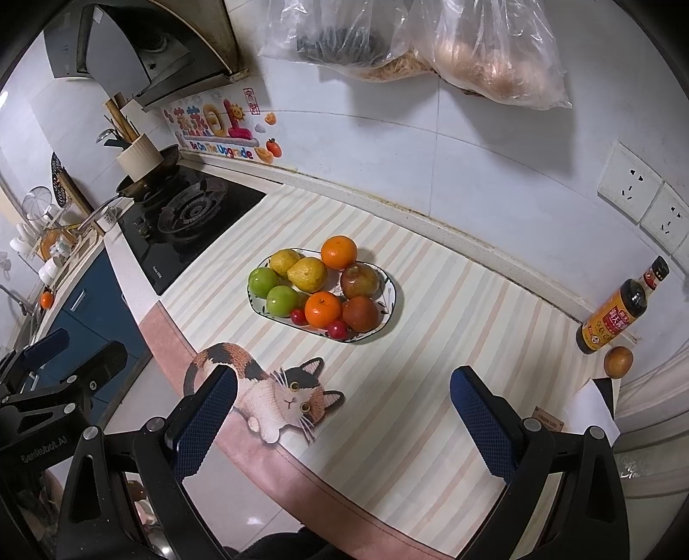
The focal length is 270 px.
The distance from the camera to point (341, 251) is 44.5 centimeters.
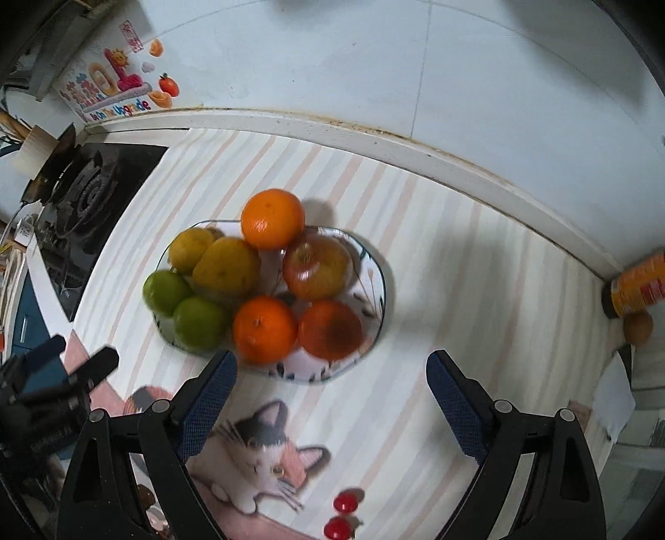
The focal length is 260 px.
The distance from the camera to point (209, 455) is 22.7 centimeters.
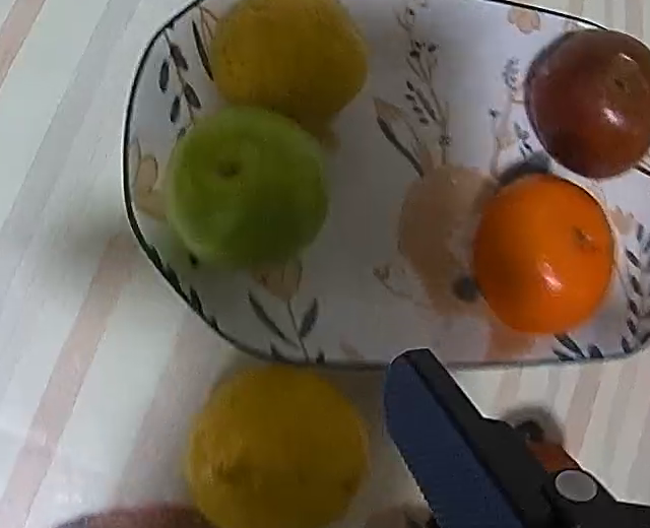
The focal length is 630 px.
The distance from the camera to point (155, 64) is 21.9 centimeters.
